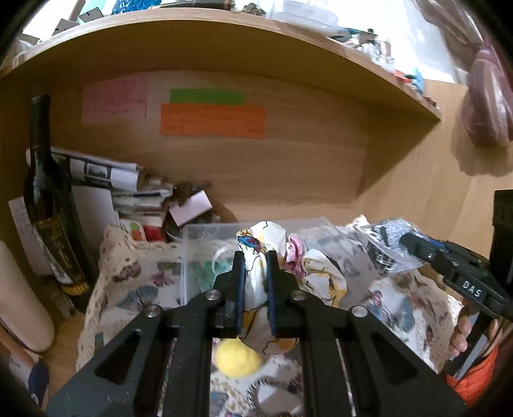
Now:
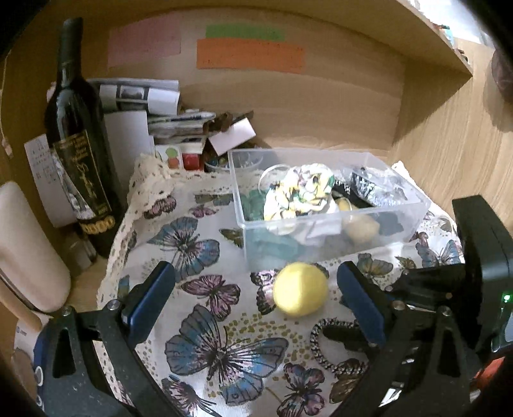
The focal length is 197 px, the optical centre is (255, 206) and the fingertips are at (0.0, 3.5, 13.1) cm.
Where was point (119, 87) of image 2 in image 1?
[86, 164]
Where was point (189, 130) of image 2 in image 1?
[148, 208]
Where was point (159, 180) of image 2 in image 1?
[124, 249]
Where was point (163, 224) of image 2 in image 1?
[129, 289]
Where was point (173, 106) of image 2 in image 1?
[134, 185]
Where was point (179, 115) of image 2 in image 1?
[140, 191]
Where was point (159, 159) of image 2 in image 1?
[124, 230]
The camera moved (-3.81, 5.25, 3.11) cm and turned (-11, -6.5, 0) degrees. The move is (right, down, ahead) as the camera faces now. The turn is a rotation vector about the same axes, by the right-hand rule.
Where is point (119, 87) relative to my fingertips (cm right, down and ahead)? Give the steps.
In image 1: (86, 164)
Lens distortion: too large to triangulate
Estimated depth ≈ 16.5 cm
Right of the camera ≈ -16.8 cm
Down from the camera ≈ -14.7 cm
From the fingertips = (right, down, depth) − fingertips = (-16.8, -14.7, 16.5) − (0.0, 3.5, 13.1) = (-16.8, -18.2, 3.4) cm
Between the fingers? no
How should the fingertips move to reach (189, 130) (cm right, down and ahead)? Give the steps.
In image 1: (148, 208)
Lens distortion: too large to triangulate
Estimated depth ≈ 24.6 cm
Right of the camera ≈ -9.1 cm
Down from the camera ≈ -10.5 cm
From the fingertips = (right, down, depth) − fingertips = (-9.1, -10.5, 24.6) − (0.0, 3.5, 13.1) = (-9.1, -14.0, 11.5) cm
Between the fingers? no
